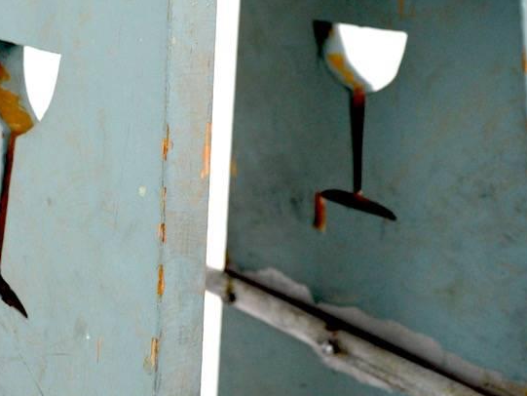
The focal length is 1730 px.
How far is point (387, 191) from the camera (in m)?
0.984
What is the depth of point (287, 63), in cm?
105.5
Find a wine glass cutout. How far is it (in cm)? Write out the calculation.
Position in the image: (17, 118)
Edge pixels: (6, 303), (21, 46)
Size in the image = √((21 - 6)² + (303 - 46)²) = 257 px
Real size ≈ 13.0 cm
Distance from the camera = focal length × real size / size in the image = 1730 × 13.0 / 257 = 87.5 cm
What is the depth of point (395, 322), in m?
0.978
